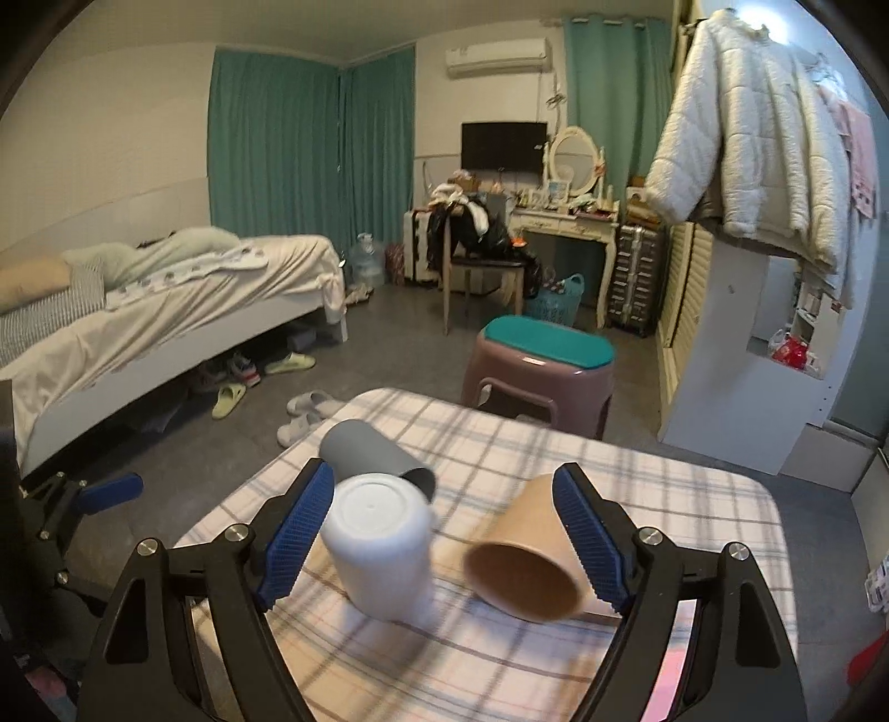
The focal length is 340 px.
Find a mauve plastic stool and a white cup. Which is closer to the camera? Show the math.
Mauve plastic stool: pixel (542, 367), depth ~ 67.8 cm
White cup: pixel (381, 547), depth ~ 16.5 cm
Comparison: 16.5 < 67.8
Closer: white cup
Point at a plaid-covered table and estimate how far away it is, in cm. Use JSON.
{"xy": [695, 500], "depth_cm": 28.2}
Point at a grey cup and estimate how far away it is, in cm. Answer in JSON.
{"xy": [373, 450], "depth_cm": 27.9}
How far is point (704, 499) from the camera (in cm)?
28.1
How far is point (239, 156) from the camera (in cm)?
215.4
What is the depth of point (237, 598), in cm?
4.9
